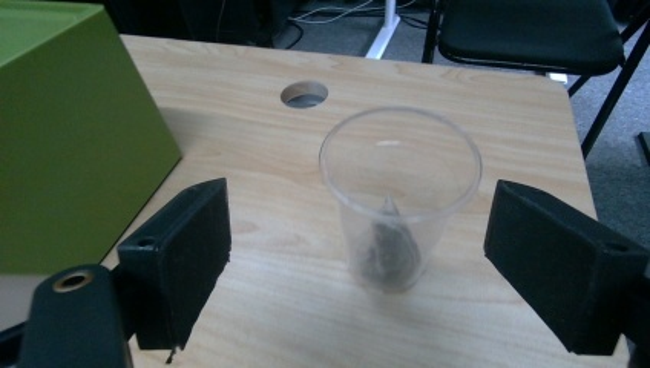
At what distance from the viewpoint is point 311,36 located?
174.6 centimetres

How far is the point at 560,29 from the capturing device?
0.743m

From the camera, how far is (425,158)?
173mm

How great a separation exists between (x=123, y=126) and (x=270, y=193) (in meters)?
0.113

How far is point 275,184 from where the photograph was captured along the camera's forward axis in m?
0.268

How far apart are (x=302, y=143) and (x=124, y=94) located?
5.50 inches

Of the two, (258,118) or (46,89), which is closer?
(46,89)

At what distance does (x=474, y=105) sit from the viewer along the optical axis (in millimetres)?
315

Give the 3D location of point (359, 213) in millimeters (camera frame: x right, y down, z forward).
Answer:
(14, 12, 135)

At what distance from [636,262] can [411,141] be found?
4.83 inches

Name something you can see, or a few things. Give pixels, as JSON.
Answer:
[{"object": "upright clear cup", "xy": [399, 197]}]

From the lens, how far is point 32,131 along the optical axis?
0.175m

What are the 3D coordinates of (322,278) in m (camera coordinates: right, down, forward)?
(-0.001, 0.060, 0.212)

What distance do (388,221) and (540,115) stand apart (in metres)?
0.251

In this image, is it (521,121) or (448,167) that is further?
(521,121)

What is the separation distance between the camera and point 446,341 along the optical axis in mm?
183

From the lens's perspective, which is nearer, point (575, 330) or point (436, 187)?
point (575, 330)

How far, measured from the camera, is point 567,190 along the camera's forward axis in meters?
0.243
